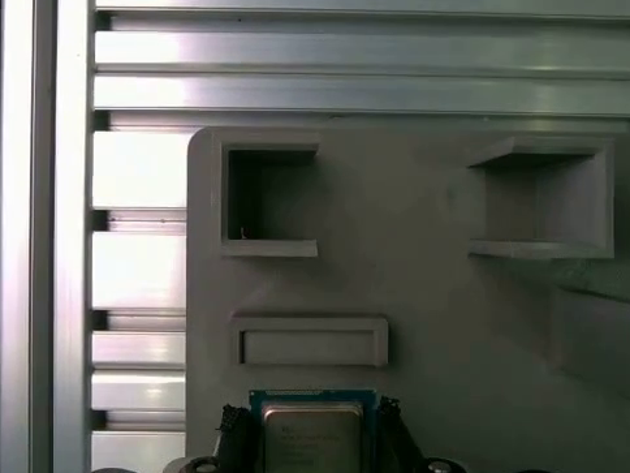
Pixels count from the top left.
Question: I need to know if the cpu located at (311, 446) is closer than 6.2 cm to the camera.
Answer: no

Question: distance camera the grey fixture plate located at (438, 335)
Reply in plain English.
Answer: Maybe 20.3 cm.

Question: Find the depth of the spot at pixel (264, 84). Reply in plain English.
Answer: About 20.3 cm from the camera.

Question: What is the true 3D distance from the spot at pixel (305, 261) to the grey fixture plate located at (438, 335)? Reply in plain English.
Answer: Looks like 5.9 cm.

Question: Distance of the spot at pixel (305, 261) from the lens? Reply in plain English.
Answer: 19.9 cm.

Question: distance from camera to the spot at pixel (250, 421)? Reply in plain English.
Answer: Maybe 14.7 cm.

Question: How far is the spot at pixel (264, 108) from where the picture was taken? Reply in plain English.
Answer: Maybe 20.4 cm.

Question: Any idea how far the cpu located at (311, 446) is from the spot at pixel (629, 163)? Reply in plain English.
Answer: Around 16.4 cm, point to point.

